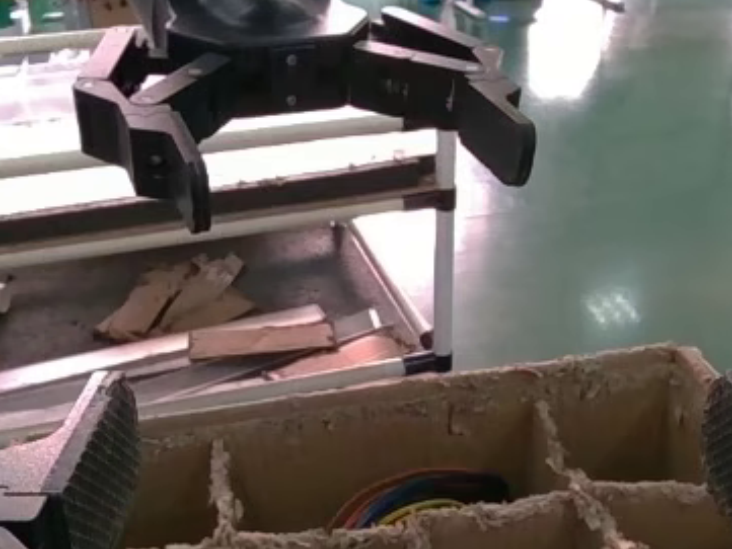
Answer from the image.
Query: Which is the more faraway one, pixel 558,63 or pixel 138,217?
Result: Pixel 558,63.
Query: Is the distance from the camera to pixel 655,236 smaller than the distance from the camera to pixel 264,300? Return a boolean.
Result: False
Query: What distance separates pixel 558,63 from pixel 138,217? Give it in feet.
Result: About 12.8ft.
